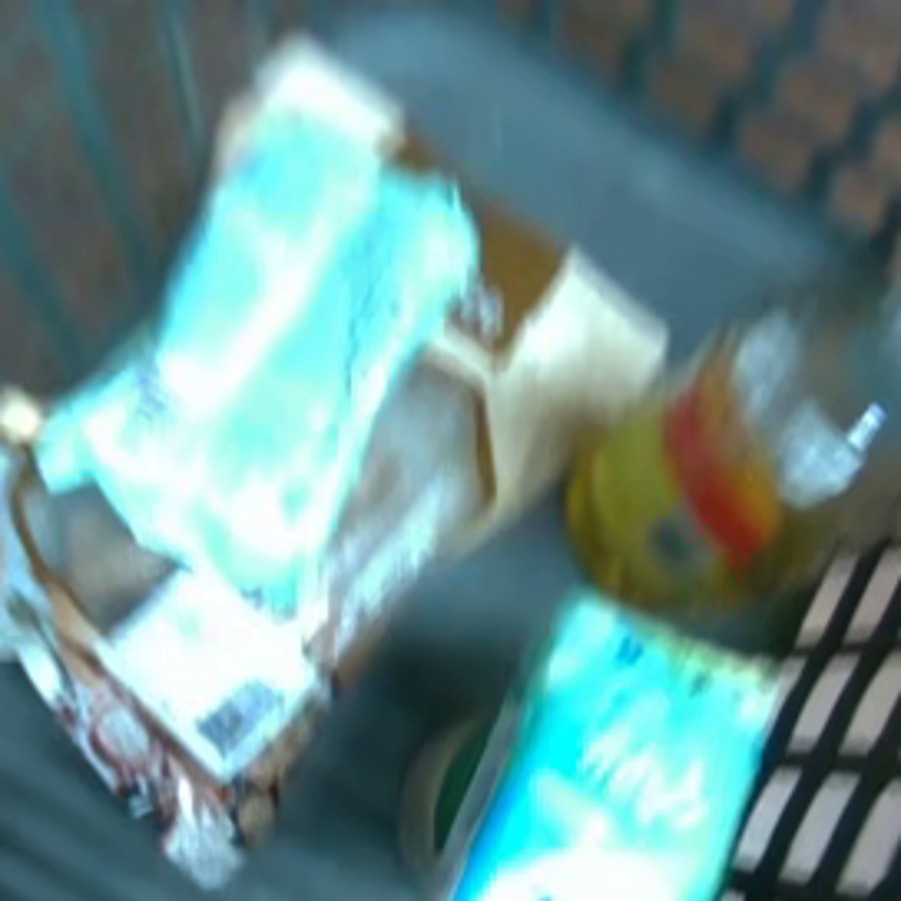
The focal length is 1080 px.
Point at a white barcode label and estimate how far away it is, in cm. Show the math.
Pixel: (210, 660)
Endpoints: (148, 600), (279, 731)
Apparent size = sqrt((279 - 148)**2 + (731 - 600)**2) = 185 px
Physical size ~ 5.0 cm
Depth = focal length * physical size / apparent size = 1080 * 5.0 / 185 = 29.2 cm
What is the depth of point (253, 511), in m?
0.27
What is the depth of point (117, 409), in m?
0.28
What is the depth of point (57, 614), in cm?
28.5
